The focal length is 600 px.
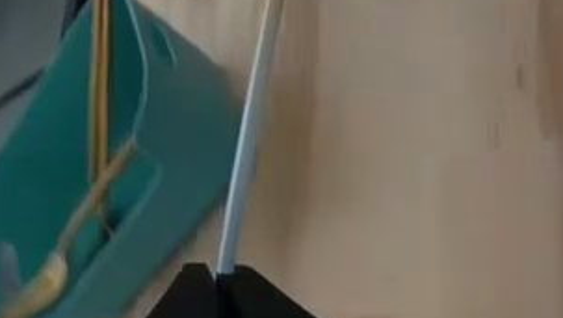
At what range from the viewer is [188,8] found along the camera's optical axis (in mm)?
440

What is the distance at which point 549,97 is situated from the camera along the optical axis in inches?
9.67

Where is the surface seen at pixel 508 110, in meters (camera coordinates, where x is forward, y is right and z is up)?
(0.254, 0.086, 0.018)

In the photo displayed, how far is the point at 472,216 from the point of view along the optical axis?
0.817 feet

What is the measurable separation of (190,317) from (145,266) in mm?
278

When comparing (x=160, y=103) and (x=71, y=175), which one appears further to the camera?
(x=71, y=175)

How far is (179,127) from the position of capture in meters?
0.298

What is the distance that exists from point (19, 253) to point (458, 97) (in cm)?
30.5

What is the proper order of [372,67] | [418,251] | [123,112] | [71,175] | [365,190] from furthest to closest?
[71,175], [123,112], [372,67], [365,190], [418,251]

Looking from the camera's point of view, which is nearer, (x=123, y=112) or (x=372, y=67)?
(x=372, y=67)

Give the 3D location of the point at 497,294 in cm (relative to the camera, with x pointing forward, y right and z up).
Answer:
(23.3, 7.7, -5.0)

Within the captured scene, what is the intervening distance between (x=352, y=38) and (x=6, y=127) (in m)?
3.034

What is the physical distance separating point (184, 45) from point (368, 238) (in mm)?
163

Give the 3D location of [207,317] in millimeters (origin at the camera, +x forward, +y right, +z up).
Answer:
(81, -10, -22)

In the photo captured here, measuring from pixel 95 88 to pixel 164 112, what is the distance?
10.5cm

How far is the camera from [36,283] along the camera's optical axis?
0.358 metres

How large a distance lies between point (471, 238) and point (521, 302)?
3.0 centimetres

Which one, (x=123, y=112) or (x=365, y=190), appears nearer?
(x=365, y=190)

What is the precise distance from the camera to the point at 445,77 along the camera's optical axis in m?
0.278

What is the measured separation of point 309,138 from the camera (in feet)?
1.047

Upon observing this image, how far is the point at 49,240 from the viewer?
42.6 centimetres

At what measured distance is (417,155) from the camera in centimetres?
27.4

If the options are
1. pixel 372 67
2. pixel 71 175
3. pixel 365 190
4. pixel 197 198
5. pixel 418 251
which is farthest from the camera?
pixel 71 175
